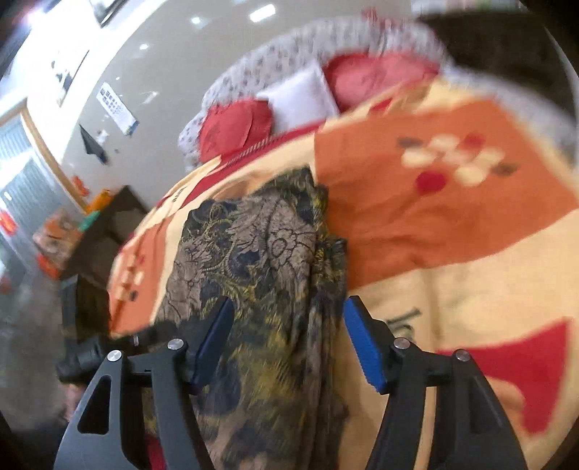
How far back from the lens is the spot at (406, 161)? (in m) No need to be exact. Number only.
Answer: 0.20
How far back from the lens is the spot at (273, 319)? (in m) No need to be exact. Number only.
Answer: 0.15
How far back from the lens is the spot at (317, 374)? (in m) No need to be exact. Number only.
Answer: 0.11
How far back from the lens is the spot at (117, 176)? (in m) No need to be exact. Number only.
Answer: 1.47
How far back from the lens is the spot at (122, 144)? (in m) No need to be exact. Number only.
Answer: 1.25
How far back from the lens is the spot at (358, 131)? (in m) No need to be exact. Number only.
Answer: 0.26
